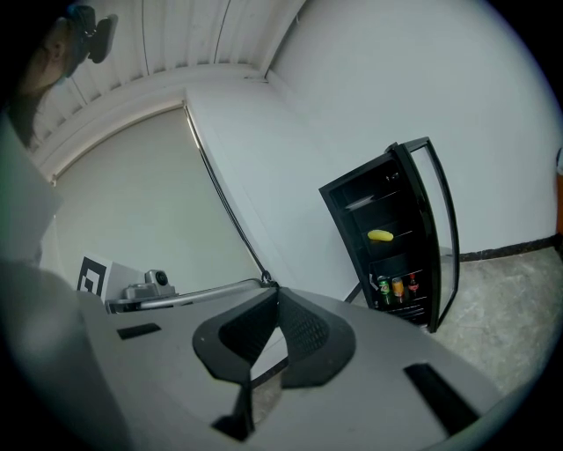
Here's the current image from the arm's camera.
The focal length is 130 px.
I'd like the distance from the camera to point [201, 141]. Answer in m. 0.916 m.
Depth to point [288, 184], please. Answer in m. 1.021 m.
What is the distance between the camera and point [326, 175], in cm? 120.2 cm.
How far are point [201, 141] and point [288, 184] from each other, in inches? 32.7 in.
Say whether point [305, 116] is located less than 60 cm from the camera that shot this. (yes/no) No.
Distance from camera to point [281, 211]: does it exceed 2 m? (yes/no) No.
